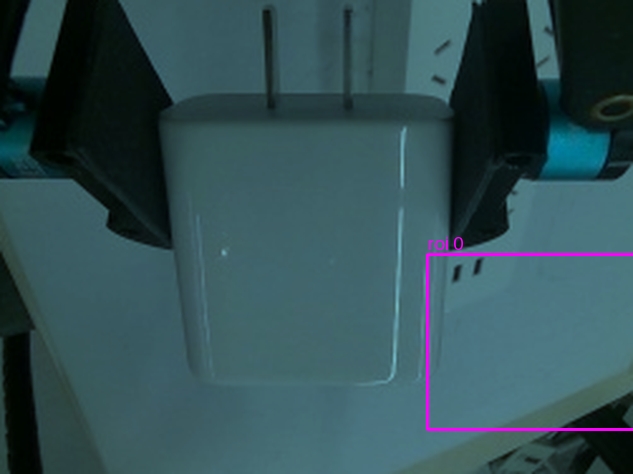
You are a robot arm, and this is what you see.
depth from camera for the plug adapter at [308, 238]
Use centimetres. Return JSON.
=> {"estimate_cm": 8.3}
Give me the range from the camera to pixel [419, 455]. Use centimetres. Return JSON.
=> {"estimate_cm": 49.6}
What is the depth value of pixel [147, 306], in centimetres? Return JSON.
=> {"estimate_cm": 27.3}
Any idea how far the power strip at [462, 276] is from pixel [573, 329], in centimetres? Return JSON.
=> {"estimate_cm": 22.9}
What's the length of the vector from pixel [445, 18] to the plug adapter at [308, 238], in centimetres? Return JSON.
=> {"estimate_cm": 15.4}
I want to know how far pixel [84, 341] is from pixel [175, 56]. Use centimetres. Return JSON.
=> {"estimate_cm": 14.6}
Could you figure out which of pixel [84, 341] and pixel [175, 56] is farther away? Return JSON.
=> {"estimate": "pixel [84, 341]"}
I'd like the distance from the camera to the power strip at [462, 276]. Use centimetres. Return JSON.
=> {"estimate_cm": 30.4}
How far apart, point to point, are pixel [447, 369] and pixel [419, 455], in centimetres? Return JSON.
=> {"estimate_cm": 12.0}
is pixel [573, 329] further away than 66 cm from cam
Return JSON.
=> {"estimate": false}
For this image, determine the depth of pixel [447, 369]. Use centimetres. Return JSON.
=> {"estimate_cm": 42.2}
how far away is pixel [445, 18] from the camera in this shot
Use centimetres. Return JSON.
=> {"estimate_cm": 20.2}
